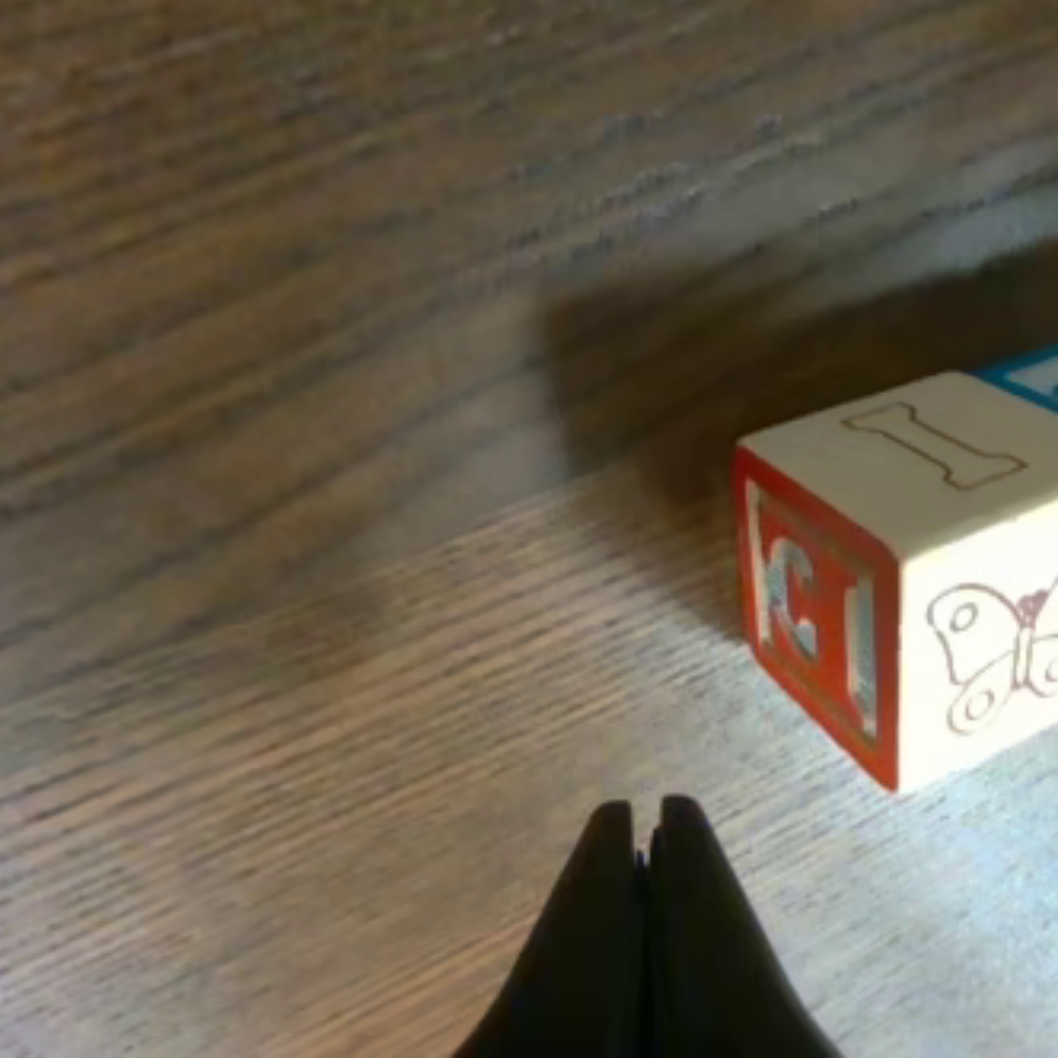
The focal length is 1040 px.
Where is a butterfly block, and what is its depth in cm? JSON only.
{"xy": [941, 511], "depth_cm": 9.5}
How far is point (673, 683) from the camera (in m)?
0.124
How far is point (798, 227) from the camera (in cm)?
10.7
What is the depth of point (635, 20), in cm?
9.2
